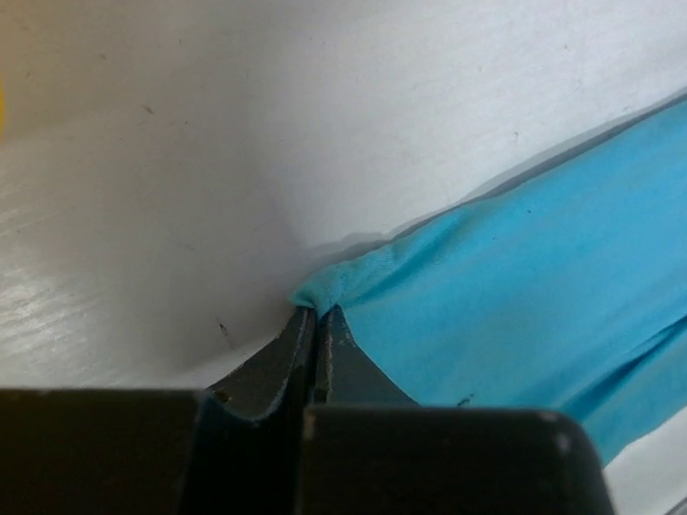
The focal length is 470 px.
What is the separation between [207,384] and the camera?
0.146 metres

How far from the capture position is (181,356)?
0.454 ft

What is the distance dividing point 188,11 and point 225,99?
21 mm

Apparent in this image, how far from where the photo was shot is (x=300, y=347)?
10.3 centimetres

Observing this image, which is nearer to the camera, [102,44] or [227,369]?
[102,44]

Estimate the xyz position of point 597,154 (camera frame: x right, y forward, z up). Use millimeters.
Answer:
(96, 176, 39)

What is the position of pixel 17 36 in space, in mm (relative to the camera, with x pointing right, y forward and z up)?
(-66, 93, 45)

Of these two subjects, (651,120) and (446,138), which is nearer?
(446,138)

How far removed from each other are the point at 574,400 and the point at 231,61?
0.223m

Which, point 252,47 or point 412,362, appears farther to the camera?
point 412,362

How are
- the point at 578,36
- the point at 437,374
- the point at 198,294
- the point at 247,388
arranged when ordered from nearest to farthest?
the point at 247,388 → the point at 198,294 → the point at 578,36 → the point at 437,374

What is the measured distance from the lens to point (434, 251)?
161mm

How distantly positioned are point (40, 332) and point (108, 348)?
17 millimetres

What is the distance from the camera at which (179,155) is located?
4.56 inches

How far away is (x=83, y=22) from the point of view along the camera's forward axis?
3.80 inches

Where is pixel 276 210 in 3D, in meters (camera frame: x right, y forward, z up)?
(-0.019, 0.133, 0.013)

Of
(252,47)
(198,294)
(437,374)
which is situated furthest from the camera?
(437,374)

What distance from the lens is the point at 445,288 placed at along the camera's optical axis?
168 mm

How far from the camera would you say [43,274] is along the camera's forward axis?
0.113m

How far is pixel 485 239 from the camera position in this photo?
6.57 inches

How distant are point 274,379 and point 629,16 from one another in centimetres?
17.1

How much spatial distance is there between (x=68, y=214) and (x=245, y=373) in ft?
0.200

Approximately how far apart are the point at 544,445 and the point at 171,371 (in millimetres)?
127
